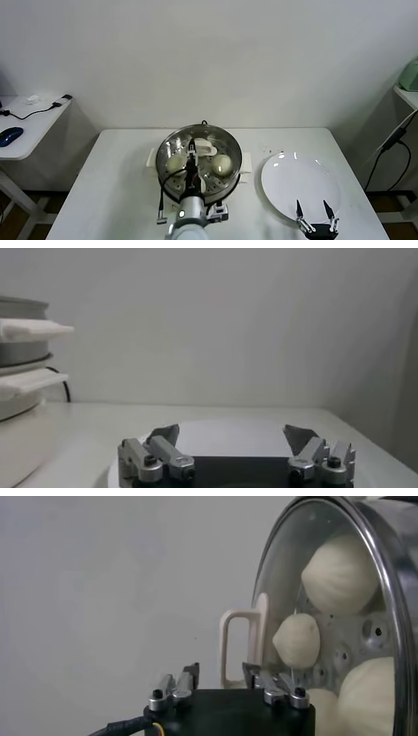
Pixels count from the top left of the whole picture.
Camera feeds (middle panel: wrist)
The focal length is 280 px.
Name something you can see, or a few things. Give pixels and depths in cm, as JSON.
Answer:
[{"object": "plate", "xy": [233, 424], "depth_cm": 49.9}]

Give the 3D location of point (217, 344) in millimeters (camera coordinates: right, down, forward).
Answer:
(22, -57, 669)

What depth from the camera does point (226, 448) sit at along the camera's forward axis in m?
0.44

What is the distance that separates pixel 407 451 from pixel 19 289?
106.9cm

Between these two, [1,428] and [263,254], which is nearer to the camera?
[1,428]

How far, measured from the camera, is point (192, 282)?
64.1cm

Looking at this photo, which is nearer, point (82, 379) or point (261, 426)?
point (261, 426)

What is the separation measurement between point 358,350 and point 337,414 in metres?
0.17

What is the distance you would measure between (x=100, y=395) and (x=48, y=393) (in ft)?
0.40

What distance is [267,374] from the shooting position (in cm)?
68.8

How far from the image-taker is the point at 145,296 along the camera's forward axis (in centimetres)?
64.6

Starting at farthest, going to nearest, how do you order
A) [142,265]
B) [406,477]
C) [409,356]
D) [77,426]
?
[409,356], [142,265], [77,426], [406,477]

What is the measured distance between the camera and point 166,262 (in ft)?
2.07

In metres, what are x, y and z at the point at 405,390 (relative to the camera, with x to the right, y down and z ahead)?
(0.519, 0.059, 0.718)

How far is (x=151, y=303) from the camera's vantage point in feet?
2.13

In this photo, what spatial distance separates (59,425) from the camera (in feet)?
1.75

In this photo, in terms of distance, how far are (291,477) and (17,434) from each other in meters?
0.33

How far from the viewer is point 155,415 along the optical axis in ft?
1.98
